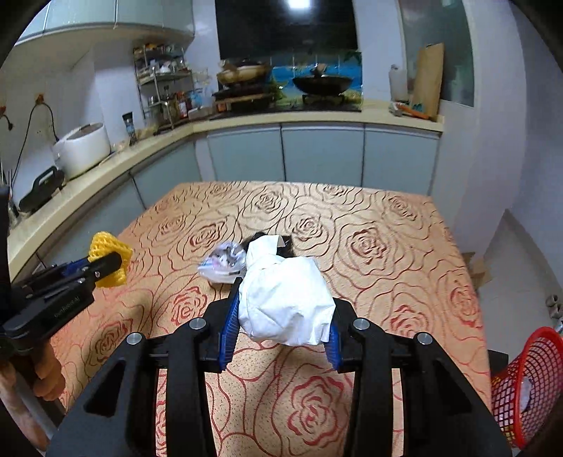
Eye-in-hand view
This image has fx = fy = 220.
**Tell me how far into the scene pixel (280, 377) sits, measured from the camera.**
Roughly 16.6 centimeters

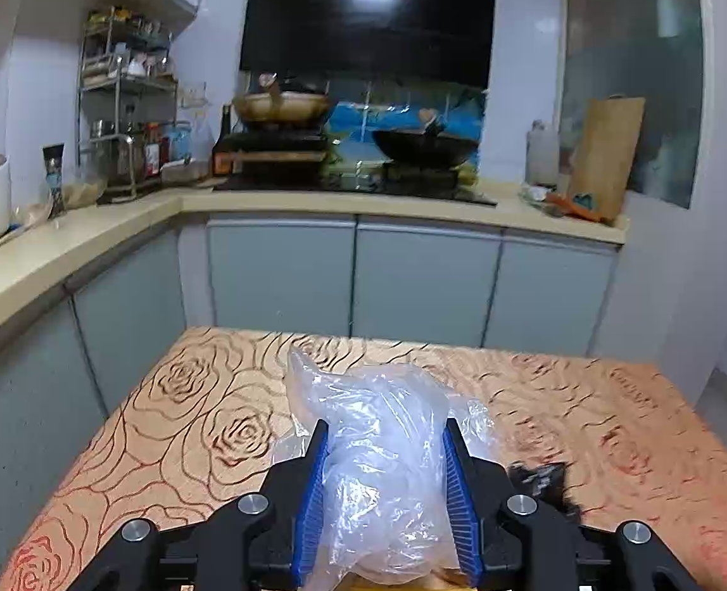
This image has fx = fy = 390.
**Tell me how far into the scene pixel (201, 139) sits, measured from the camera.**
Roughly 120.5 centimeters

